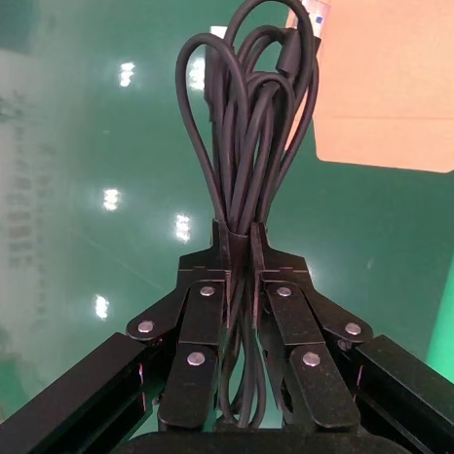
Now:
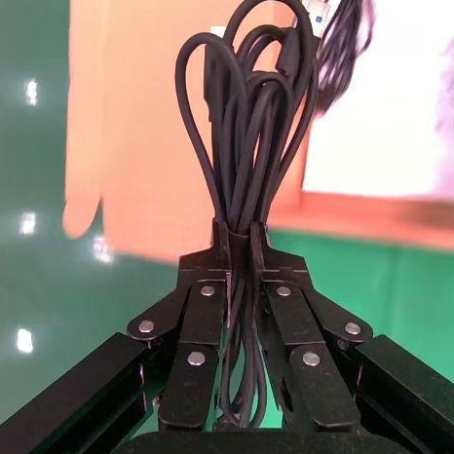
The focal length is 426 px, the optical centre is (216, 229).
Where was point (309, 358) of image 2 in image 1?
on the gripper
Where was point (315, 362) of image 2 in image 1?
on the gripper
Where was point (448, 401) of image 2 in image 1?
on the gripper
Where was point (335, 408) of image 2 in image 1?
on the gripper
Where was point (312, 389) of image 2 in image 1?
on the gripper
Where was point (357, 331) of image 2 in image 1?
on the gripper
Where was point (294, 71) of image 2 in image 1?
on the gripper
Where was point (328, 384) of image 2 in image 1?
on the gripper
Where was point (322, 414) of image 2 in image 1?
on the gripper
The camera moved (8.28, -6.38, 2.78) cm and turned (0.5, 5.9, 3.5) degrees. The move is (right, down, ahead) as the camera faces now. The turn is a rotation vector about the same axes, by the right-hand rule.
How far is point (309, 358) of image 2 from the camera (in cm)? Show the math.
Match in image 1: it moves with the camera, so can't triangulate
Estimated depth: about 9.4 cm
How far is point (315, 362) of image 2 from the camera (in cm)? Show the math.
Match in image 1: it moves with the camera, so can't triangulate
Estimated depth: about 9.3 cm
